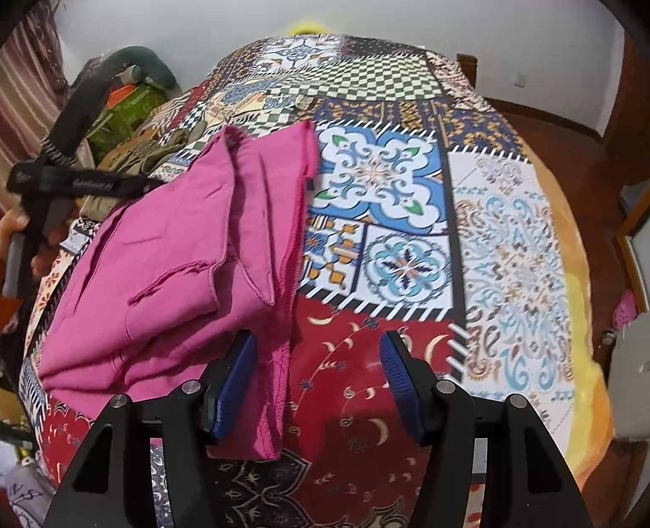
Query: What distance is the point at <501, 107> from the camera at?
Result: ~1138 mm
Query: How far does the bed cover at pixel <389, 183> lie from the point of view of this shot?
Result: ~221 mm
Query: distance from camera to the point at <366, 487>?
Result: ~91 mm
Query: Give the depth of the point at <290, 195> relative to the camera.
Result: ~181 mm
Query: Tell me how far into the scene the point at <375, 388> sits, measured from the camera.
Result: ~126 mm
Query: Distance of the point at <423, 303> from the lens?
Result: ~152 mm
